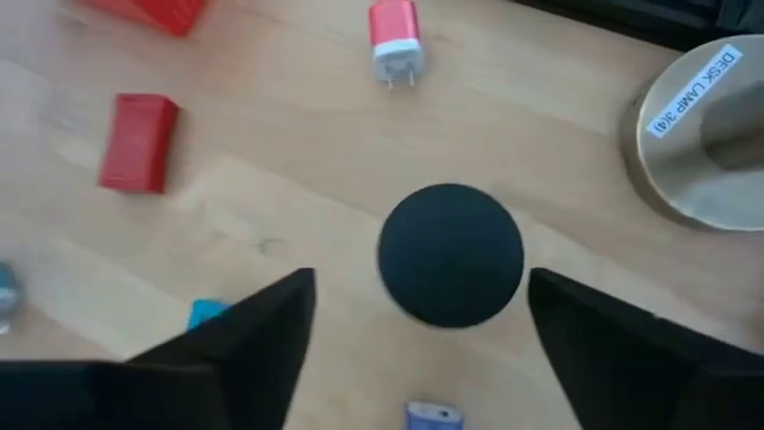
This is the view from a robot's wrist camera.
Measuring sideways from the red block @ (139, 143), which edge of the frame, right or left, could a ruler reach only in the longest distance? right
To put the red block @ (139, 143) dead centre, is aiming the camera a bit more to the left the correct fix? yes
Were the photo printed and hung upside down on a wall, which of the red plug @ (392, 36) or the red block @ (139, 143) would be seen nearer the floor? the red plug
